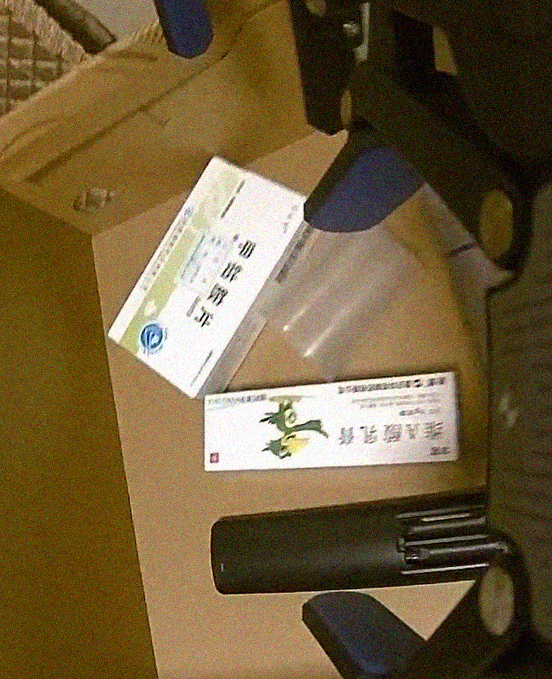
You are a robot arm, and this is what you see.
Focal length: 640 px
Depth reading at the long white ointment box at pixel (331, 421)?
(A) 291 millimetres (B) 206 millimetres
A
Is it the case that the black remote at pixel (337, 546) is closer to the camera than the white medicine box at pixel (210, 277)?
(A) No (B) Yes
B
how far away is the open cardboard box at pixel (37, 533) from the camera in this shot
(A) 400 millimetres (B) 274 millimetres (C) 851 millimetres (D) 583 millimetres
B
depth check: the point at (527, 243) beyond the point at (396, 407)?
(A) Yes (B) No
B
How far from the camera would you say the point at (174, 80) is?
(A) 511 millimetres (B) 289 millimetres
B
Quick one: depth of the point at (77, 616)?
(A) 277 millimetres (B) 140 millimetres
A
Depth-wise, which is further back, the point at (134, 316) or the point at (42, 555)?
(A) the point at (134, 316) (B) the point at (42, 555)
A
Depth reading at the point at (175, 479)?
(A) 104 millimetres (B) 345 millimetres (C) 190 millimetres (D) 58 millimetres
B
